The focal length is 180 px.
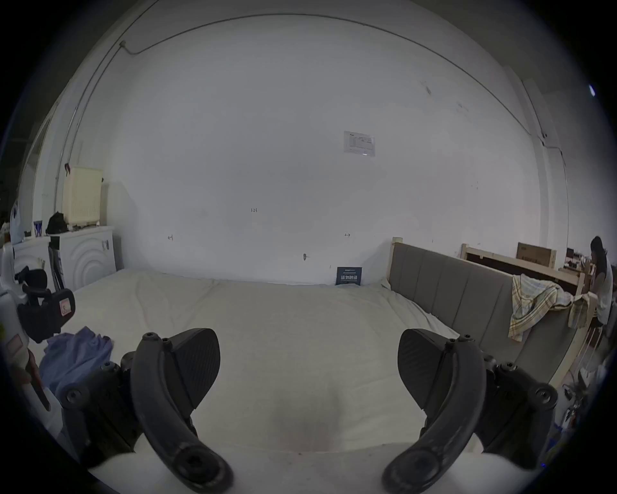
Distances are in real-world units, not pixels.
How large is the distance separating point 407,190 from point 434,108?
0.948 metres

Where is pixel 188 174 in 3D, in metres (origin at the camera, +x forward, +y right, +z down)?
(1.025, -0.831, -0.502)

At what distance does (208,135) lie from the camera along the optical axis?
99.3cm

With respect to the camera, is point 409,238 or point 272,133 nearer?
point 272,133

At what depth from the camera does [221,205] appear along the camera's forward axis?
42.65 inches

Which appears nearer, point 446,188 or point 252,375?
point 252,375

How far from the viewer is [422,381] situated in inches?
2.37

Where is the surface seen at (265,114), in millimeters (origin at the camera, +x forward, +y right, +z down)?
(1009, -289, -901)

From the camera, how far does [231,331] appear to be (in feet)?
1.906

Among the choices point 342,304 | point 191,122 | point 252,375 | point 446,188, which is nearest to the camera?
point 252,375

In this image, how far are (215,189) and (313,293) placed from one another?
906mm

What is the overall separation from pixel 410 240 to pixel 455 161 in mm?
912

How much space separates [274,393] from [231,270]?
3.041 ft

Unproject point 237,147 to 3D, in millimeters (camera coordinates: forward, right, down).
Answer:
(1033, -470, -659)

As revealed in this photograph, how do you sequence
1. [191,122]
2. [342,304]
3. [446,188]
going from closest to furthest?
[342,304] < [191,122] < [446,188]

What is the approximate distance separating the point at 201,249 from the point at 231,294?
1.481 feet

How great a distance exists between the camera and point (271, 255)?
1.159 metres

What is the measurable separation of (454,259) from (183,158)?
1686mm

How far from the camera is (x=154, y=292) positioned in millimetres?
731

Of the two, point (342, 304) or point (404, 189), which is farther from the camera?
point (404, 189)

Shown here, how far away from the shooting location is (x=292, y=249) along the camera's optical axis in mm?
1166

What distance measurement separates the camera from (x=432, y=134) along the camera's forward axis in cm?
111.8

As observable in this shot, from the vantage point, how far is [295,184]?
3.635 ft
